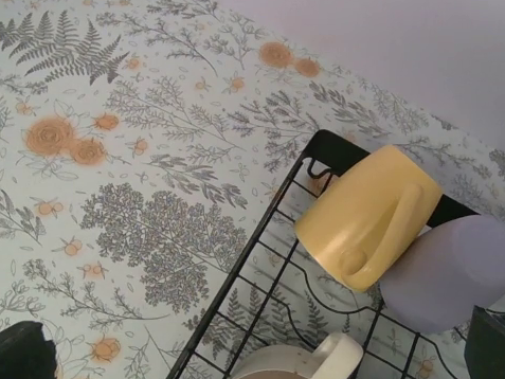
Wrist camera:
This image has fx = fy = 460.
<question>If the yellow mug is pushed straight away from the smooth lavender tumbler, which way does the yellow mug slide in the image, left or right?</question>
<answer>Left.</answer>
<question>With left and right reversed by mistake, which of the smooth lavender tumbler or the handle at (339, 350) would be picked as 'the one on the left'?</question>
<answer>The smooth lavender tumbler.</answer>
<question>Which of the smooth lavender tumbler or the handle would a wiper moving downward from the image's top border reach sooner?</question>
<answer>The smooth lavender tumbler.</answer>
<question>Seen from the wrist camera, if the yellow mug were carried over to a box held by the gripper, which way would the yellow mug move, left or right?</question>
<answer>Left.</answer>
